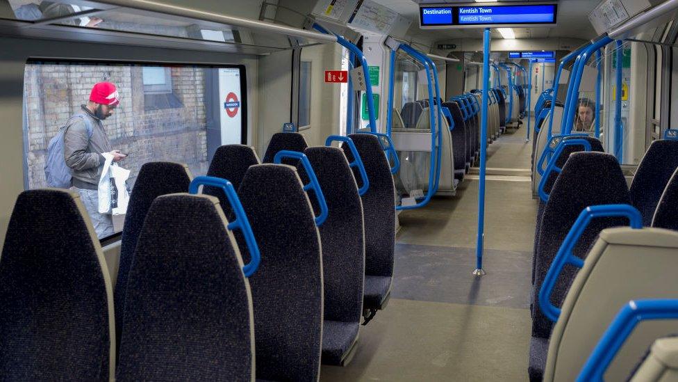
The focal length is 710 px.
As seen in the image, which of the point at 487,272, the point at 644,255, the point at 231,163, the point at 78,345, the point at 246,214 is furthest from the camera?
the point at 487,272

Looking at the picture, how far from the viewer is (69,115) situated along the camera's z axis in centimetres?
339

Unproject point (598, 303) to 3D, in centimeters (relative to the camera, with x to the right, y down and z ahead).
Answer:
(66, 28, 179)

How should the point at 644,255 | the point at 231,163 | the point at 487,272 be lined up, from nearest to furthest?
the point at 644,255, the point at 231,163, the point at 487,272

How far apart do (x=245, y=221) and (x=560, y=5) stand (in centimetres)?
745

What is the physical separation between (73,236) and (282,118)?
3806mm

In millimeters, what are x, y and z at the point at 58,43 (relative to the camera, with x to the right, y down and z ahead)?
(-1231, -647, 3107)

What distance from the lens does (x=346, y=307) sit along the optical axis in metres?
3.33

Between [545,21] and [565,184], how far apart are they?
9.10 ft

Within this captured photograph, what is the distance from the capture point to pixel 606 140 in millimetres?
6637

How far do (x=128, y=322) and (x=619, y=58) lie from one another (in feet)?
18.2

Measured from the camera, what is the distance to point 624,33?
4.01 meters

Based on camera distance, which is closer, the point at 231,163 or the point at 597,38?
the point at 231,163

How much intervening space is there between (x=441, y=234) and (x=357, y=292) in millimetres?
3727

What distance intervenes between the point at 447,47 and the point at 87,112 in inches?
419

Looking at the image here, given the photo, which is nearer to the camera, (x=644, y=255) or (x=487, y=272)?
(x=644, y=255)

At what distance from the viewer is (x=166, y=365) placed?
193 cm

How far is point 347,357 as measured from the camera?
123 inches

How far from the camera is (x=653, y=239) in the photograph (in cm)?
167

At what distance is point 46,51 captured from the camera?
3039mm

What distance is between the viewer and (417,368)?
369 cm

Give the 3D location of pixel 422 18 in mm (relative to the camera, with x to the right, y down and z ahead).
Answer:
(656, -1351, 5547)

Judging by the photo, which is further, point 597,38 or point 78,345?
point 597,38
